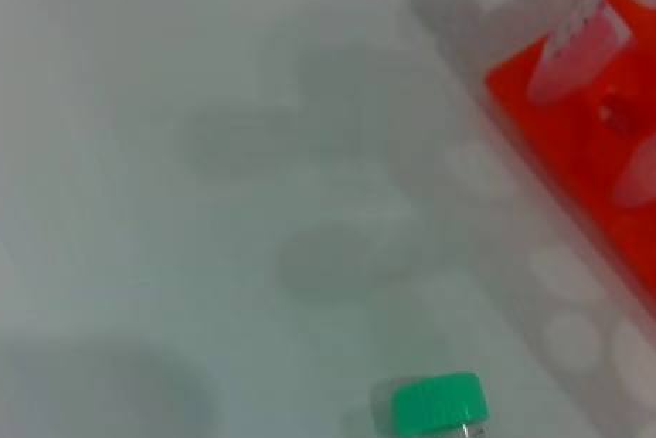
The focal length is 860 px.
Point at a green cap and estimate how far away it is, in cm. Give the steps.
Pixel: (444, 403)
Endpoints: (394, 414), (482, 394)
Size in the image = √((482 − 394)² + (414 − 394)²) = 90 px
Actual size ≈ 1.9 cm
Depth = focal length × actual size / size in the image = 860 × 1.9 / 90 = 18.2 cm
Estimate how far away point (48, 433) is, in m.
0.171
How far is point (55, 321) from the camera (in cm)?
17.8
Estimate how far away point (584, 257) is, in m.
0.224
